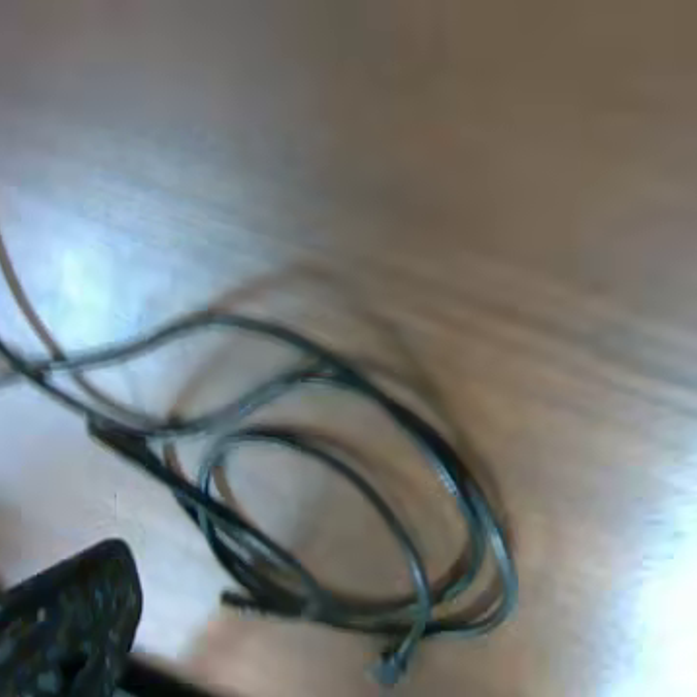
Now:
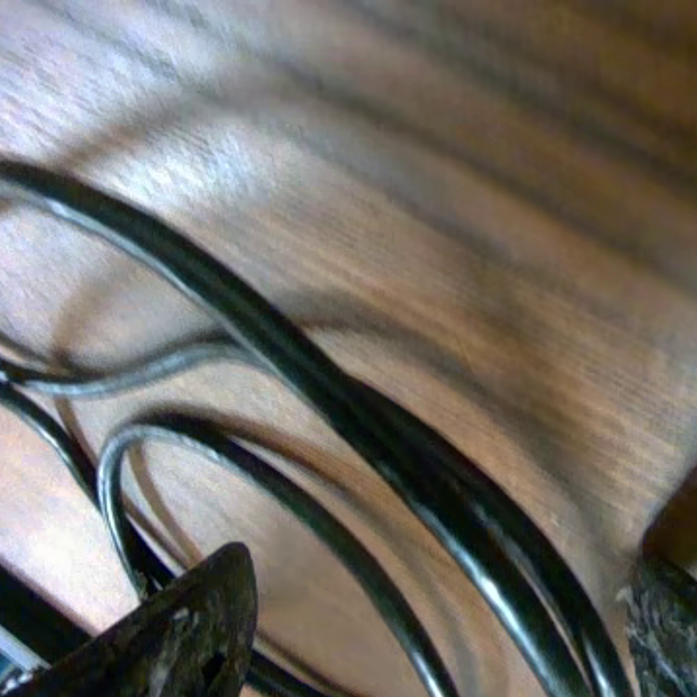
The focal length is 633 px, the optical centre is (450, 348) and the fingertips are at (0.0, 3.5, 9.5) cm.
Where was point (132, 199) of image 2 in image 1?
[255, 319]
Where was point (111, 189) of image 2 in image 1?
[245, 316]
